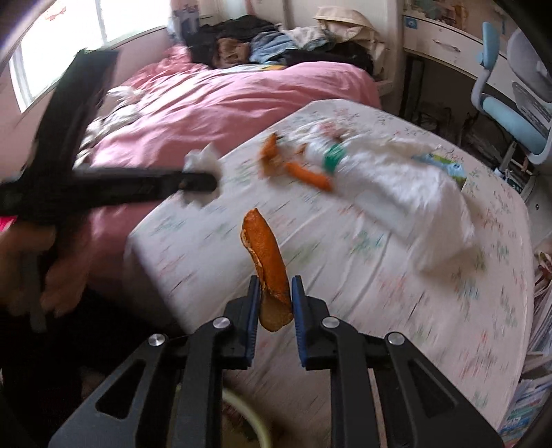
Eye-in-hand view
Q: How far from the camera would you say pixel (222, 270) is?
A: Approx. 7.3 inches.
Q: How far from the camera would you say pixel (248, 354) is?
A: Approx. 2.6 inches.
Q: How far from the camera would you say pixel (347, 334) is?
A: Approx. 2.7 inches.
